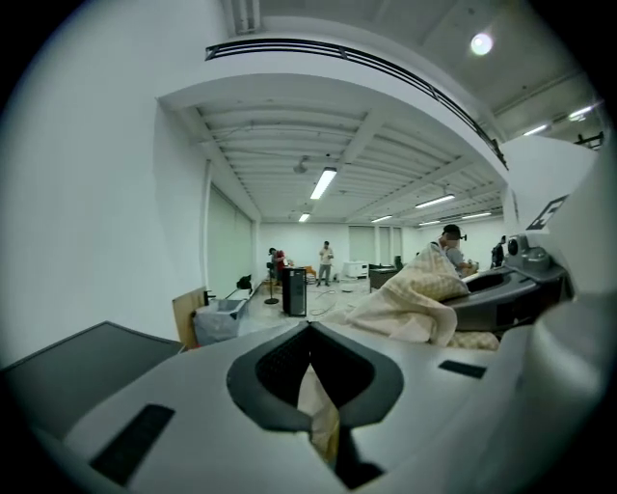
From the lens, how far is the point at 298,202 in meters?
4.437

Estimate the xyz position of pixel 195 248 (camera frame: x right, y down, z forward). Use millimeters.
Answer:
(-1357, -42, 1510)

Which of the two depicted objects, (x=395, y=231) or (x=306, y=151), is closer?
(x=306, y=151)

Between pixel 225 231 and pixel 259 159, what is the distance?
165.1cm

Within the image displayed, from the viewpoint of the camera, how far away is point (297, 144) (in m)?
1.827

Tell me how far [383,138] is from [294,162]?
57.72 inches

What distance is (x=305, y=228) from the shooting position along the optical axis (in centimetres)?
557.2

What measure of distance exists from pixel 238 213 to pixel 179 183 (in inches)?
110.29

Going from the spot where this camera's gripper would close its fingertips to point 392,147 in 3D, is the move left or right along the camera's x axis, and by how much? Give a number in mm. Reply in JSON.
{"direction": "right", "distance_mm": 1294}

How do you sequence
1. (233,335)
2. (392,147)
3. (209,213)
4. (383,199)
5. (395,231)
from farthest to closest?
(395,231) → (383,199) → (209,213) → (392,147) → (233,335)

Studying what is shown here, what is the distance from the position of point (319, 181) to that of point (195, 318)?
2.637 meters

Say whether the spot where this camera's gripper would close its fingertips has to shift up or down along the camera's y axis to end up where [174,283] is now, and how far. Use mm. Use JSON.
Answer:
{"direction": "down", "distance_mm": 249}

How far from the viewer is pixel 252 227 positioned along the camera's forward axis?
17.443ft

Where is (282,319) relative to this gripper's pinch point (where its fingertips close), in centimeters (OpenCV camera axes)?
(-53.2, 140.6, 282.6)

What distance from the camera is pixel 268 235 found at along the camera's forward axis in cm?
552.3

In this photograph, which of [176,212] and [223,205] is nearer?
[176,212]

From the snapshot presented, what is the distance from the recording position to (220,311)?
67.25 inches

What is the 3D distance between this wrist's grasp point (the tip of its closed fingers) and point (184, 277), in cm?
177.1

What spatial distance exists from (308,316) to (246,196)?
333.8 centimetres

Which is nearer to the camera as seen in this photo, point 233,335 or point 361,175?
point 233,335

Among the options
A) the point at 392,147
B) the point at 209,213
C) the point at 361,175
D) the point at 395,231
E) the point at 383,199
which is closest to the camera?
the point at 392,147

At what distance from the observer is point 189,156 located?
3.944 ft

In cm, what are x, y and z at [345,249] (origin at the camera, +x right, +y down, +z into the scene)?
(150.2, -9.5, 561.4)

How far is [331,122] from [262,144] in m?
0.994

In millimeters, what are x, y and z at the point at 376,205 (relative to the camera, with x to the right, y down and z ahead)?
(2250, -1530, 4367)

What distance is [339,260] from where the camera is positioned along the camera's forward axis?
18.414 ft

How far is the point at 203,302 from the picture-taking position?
1.513 metres
